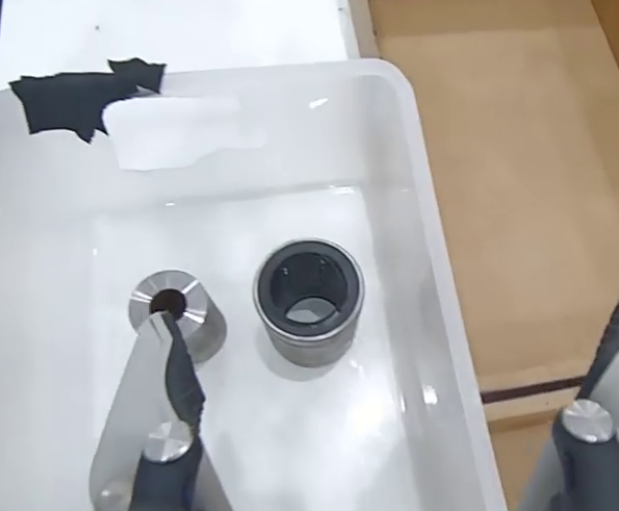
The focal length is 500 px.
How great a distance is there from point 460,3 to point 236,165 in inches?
9.25

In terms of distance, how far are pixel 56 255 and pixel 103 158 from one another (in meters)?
0.07

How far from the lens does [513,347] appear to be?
28.8 cm

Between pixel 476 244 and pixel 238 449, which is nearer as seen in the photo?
pixel 238 449

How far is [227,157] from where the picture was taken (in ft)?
0.99

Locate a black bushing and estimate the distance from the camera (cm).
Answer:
[308,292], 27.2 cm

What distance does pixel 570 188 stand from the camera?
12.91 inches

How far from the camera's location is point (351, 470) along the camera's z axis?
0.27 m

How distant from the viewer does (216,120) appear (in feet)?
0.90

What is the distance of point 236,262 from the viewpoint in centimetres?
32.0

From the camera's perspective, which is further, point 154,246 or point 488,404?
point 154,246

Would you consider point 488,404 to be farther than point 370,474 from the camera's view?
No

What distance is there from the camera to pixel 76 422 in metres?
0.29

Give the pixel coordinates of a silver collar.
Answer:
[176,308]

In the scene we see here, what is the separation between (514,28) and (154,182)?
29.4cm

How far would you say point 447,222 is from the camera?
32.3 centimetres

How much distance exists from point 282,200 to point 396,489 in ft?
0.63

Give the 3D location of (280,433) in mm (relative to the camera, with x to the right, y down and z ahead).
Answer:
(-18, 100, 280)

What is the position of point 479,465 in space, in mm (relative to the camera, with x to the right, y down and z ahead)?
(63, 80, 177)
